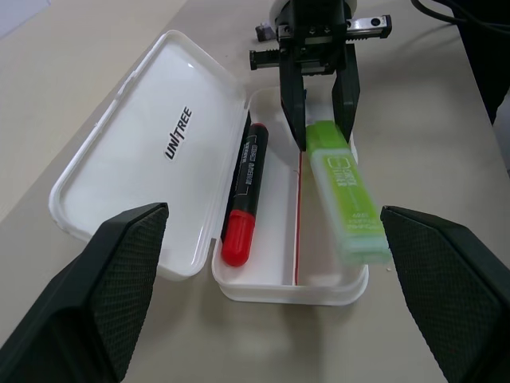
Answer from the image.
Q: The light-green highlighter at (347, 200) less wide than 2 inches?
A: yep
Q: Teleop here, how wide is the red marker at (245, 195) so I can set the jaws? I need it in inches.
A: 0.6 inches
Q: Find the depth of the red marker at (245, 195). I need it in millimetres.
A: 218 millimetres
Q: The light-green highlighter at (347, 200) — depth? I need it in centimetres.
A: 16.5 centimetres
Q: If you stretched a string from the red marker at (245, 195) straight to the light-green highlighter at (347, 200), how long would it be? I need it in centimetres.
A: 7.6 centimetres
